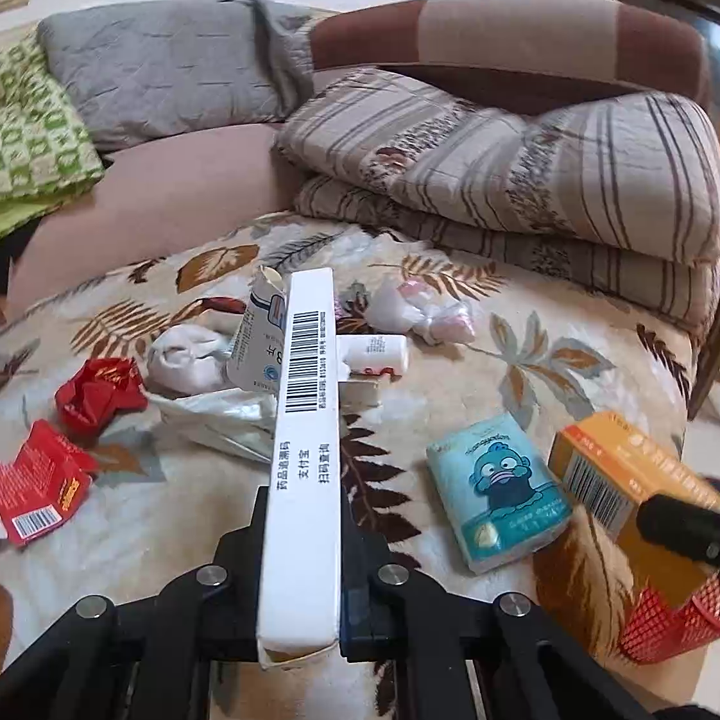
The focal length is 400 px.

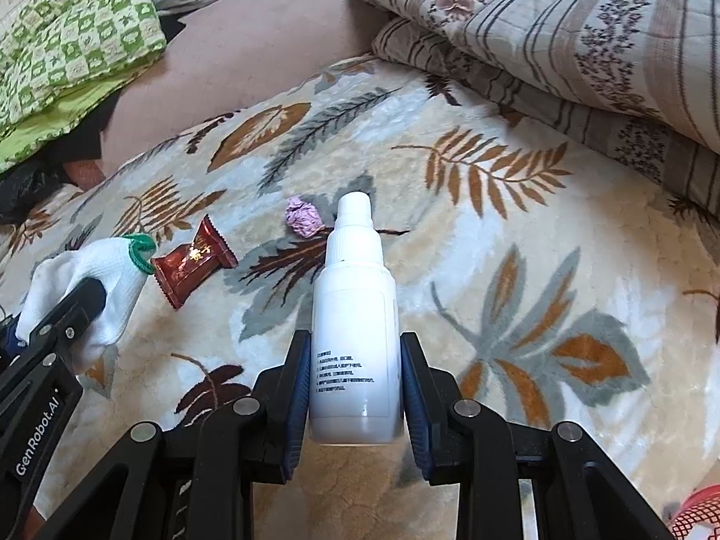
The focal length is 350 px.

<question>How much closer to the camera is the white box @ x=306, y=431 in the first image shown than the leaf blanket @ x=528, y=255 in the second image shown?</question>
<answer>13.3 cm</answer>
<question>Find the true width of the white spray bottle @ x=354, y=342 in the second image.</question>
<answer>About 2.8 cm</answer>
